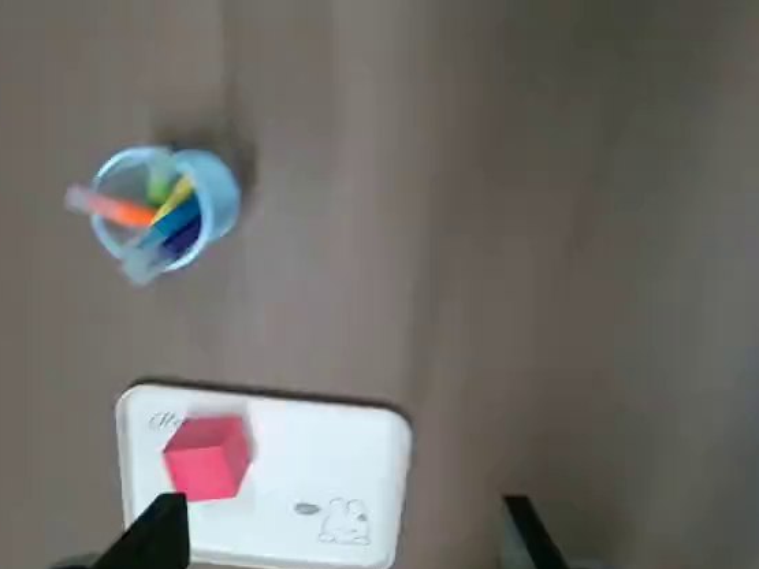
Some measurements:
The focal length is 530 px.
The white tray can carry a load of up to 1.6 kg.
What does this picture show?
A wrist or gripper camera looks down on a brownish-grey surface with a light blue cup of colourful pens or markers and a white tray holding a pinkish-red block, with dark gripper fingers at the bottom edge.
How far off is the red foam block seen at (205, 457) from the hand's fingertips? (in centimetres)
about 38.7 cm
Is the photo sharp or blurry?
The photo is somewhat blurry, especially around the cup.
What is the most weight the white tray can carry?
The white tray can carry up to 1.6 kg.
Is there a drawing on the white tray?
Yes, there is.
